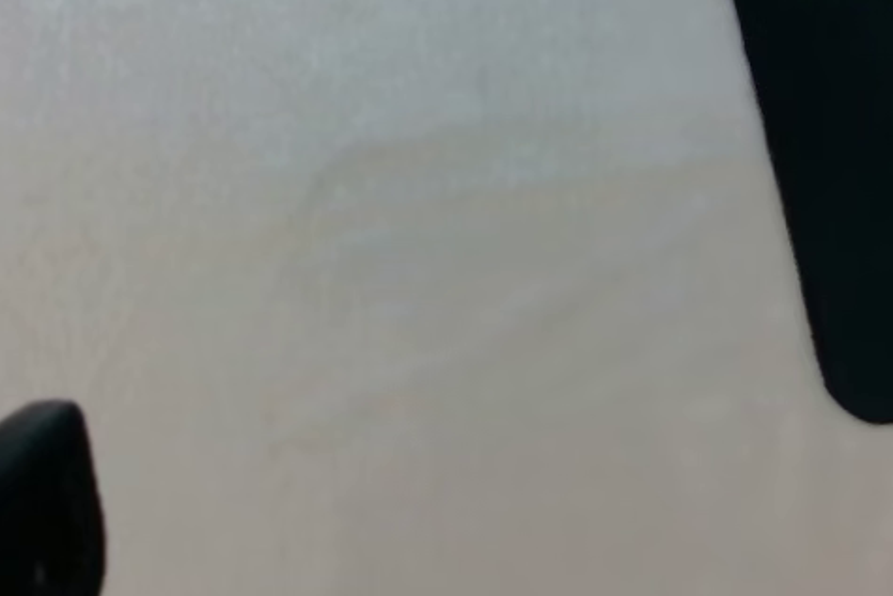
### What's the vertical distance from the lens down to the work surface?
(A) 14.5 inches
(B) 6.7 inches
A

